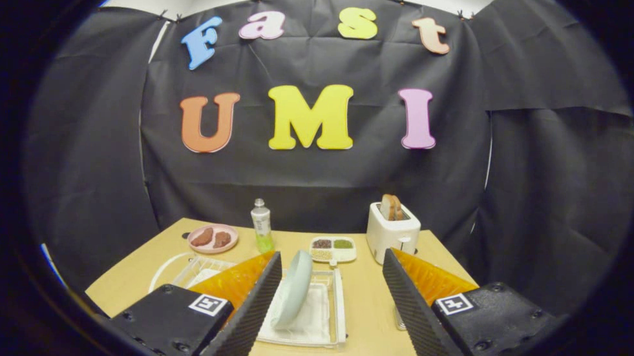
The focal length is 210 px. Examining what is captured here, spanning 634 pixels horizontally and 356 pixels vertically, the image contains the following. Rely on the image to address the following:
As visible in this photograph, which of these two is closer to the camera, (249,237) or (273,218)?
(249,237)

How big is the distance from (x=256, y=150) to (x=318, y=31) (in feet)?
2.25

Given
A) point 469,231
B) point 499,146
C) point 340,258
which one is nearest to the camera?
point 340,258

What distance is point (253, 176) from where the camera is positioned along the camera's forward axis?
2.825ft

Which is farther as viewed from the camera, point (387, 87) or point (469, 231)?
point (469, 231)

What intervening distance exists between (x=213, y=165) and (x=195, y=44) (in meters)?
0.74

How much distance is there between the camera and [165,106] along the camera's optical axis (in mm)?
757

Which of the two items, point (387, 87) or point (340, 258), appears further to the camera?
point (387, 87)

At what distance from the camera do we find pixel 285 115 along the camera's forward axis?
80.8 centimetres

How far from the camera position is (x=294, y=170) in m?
0.86

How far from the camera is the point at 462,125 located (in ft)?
2.54

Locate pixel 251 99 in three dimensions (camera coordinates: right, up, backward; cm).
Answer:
(-28.0, 37.3, -78.6)

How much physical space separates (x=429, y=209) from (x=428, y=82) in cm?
68.1

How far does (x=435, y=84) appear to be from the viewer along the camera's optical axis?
73.3 cm

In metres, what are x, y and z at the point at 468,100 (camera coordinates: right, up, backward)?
(0.721, 0.431, -0.737)

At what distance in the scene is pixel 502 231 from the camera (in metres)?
0.61

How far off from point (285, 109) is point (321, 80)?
0.20m

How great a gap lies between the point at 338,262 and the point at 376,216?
0.670 feet

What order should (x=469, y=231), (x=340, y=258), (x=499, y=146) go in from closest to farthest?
(x=340, y=258) < (x=499, y=146) < (x=469, y=231)

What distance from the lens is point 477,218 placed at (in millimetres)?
823

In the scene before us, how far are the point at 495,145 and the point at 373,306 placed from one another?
3.084ft

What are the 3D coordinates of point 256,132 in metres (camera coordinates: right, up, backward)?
(-0.251, 0.214, -0.821)

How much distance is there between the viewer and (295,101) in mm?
795
